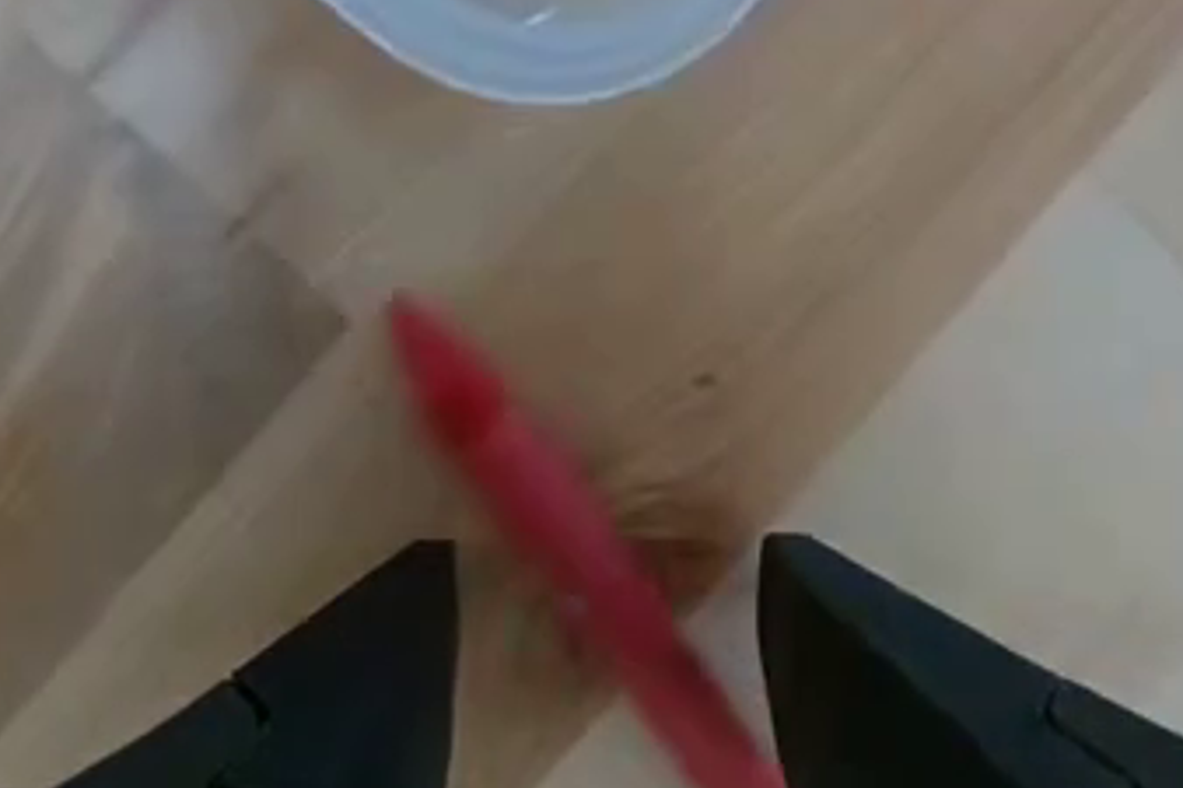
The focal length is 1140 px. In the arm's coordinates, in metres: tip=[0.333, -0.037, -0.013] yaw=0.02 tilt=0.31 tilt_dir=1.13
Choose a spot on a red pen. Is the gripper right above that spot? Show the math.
Red pen: pixel (593, 600)
Where the gripper would land: (617, 594)
Offset right in the image ~ -0.004 m
Offset up in the image ~ 0.000 m
Image right, in the arm's axes = (cos(yaw), sin(yaw)) = (cos(0.02), sin(0.02)) = (1.000, 0.020)
Image up, in the arm's axes = (-sin(yaw), cos(yaw)) = (-0.020, 1.000)
Move = offset right * image right + offset up * image up = -0.004 * (1.000, 0.020) + 0.000 * (-0.020, 1.000) = (-0.004, 0.000) m
Target = tip + move = (0.333, -0.037) + (-0.004, 0.000) = (0.329, -0.037) m
Length of the move = sqrt((-0.004)**2 + 0.000**2) = 0.004 m
Lined up (within 0.02 m)? 0.004 < 0.02, so yes
